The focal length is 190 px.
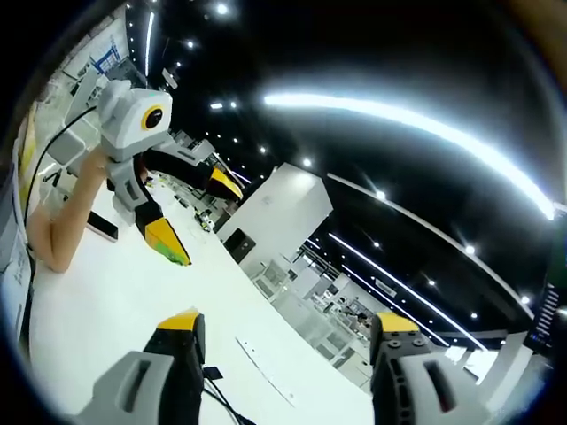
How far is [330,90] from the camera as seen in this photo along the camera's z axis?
6.515 ft

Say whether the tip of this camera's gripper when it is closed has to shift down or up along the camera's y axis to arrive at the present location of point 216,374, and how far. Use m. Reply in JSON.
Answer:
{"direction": "down", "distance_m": 0.292}

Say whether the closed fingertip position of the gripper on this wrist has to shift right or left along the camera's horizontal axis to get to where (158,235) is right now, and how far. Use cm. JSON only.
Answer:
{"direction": "left", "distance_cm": 13.8}

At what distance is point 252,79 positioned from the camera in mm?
2652

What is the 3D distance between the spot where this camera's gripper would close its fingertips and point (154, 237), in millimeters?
152

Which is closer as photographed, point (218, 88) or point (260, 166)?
point (218, 88)

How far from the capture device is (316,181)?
11.285 feet

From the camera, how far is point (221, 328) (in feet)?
1.688

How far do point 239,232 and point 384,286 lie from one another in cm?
466.2

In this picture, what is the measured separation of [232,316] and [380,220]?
3673 millimetres

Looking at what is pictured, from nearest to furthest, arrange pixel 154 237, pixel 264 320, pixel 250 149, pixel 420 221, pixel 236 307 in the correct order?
1. pixel 154 237
2. pixel 236 307
3. pixel 264 320
4. pixel 420 221
5. pixel 250 149

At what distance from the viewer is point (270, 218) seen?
3343 millimetres

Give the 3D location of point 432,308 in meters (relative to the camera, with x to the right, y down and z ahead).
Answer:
(3.961, 2.242, 3.493)

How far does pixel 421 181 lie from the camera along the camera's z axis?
2093 mm

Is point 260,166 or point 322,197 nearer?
point 322,197

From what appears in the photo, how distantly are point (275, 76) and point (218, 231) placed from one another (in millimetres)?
3073

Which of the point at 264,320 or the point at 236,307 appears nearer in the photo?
the point at 236,307

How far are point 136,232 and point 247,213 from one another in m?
3.002

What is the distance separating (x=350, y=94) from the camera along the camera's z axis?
6.041 ft

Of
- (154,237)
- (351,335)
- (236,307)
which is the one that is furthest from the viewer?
(351,335)

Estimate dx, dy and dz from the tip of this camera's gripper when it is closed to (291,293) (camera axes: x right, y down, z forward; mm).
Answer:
(27, 452, 1201)

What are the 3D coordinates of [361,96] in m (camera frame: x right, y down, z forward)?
(0.929, -1.604, 1.761)

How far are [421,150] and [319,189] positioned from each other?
2118mm

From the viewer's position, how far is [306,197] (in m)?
3.426

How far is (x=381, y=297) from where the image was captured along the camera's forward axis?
5.591m

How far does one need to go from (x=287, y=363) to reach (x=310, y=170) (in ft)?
11.913

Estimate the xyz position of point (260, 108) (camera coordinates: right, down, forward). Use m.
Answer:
(-0.531, -2.412, 3.272)
